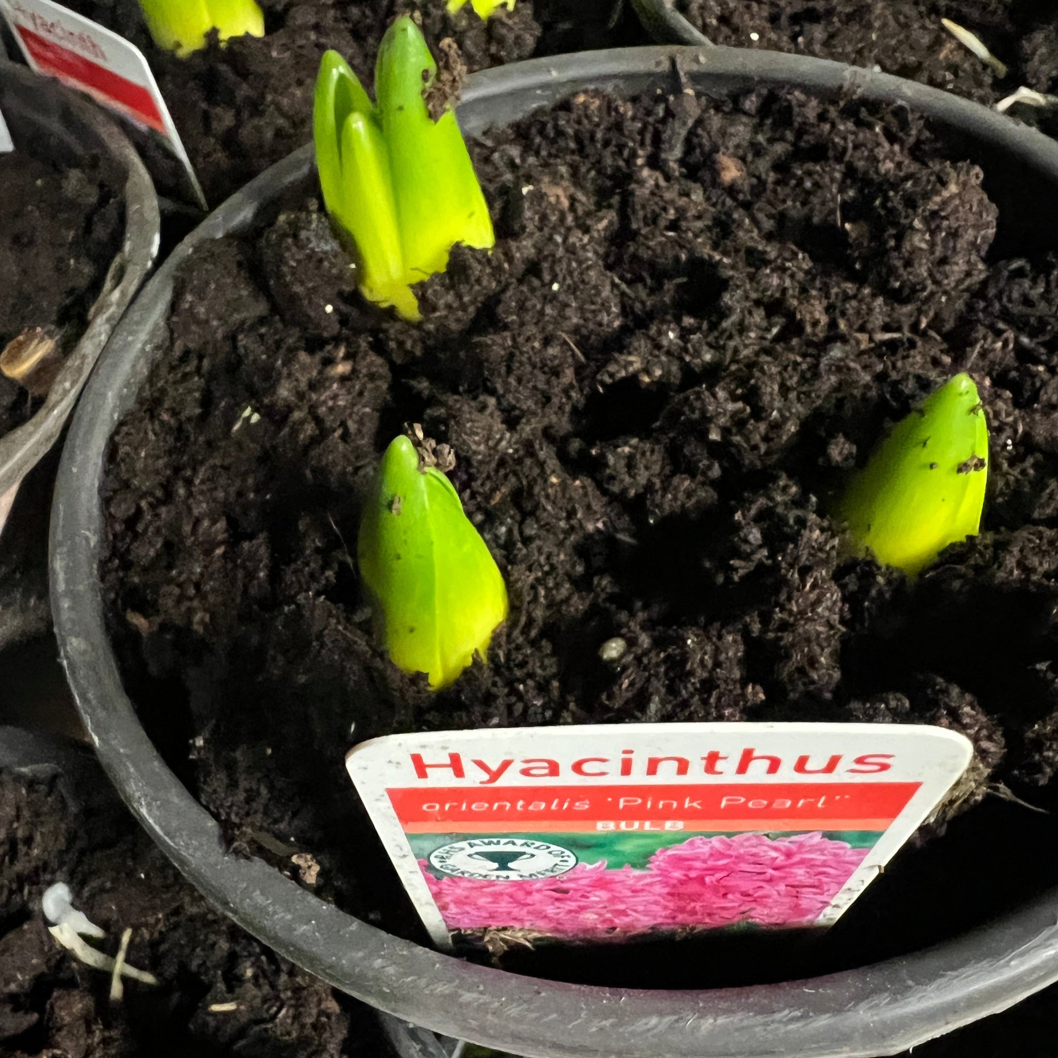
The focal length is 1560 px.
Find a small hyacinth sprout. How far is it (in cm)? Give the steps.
Position in the image: (395, 170)
Edges: (389, 27), (419, 319)
Apparent size = sqrt((419 - 389)^2 + (319 - 27)^2) = 294 px
Real size: about 3.5 cm
Distance = focal length * real size / apparent size = 1560 * 3.5 / 294 = 18.6 cm
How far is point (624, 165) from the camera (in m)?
0.21
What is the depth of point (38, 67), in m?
0.22
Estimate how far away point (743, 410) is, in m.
0.18
